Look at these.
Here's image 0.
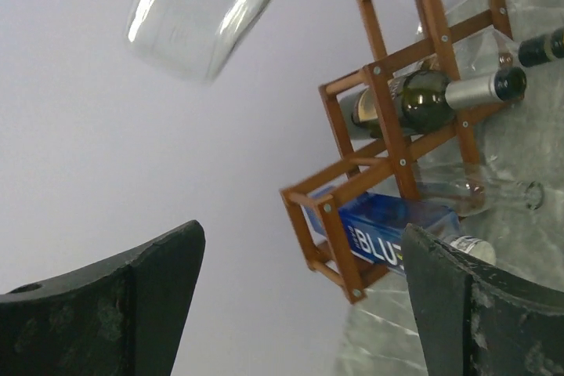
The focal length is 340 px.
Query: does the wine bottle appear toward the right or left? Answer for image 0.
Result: Right
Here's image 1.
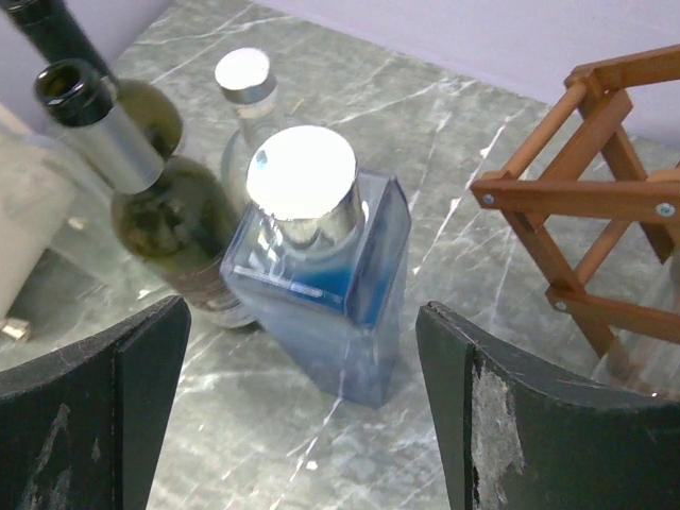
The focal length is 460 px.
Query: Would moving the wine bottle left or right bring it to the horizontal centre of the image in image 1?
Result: Right
